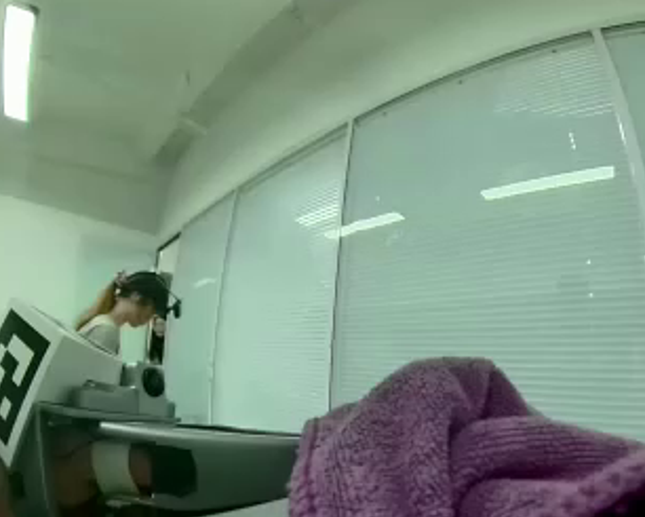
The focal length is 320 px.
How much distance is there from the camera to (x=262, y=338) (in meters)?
1.676

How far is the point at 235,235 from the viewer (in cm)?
222.3

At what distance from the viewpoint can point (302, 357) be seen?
1402 millimetres

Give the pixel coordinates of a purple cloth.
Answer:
(468, 511)

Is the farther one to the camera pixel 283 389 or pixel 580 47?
pixel 283 389

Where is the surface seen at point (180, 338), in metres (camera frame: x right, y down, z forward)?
(-1.197, 0.616, 2.629)

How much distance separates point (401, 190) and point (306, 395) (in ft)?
3.076

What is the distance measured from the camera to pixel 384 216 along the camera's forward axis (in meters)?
1.246

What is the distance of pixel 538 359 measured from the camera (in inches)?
26.92

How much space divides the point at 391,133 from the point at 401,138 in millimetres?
74

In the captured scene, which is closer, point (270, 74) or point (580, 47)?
point (580, 47)

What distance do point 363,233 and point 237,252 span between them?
1.089 m

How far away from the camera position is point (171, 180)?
13.141 feet

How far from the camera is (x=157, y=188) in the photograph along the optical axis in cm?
400.1

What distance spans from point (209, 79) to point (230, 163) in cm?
86.6

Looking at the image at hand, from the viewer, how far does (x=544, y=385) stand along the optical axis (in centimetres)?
65.0

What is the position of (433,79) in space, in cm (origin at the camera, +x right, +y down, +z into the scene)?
(41.4, -76.8, 123.6)

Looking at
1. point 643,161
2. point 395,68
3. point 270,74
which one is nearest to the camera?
point 643,161
